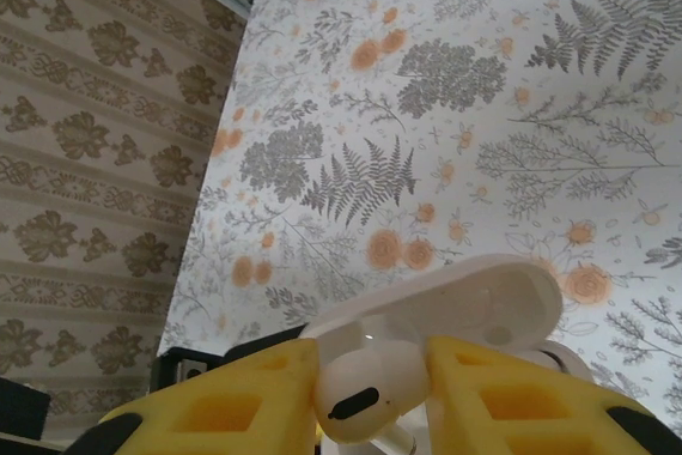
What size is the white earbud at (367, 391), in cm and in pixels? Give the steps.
Actual size ~ 1.9 cm
Endpoints: (319, 379), (418, 405)
Apparent size = sqrt((418 - 319)**2 + (405 - 379)**2) = 102 px
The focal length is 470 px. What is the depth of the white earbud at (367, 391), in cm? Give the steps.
Distance = focal length * actual size / apparent size = 470 * 1.9 / 102 = 8.8 cm
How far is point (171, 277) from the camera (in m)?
0.746
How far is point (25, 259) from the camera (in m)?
0.595
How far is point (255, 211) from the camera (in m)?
0.605
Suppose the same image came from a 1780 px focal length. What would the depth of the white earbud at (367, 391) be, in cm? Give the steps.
Distance = focal length * actual size / apparent size = 1780 * 1.9 / 102 = 33.2 cm
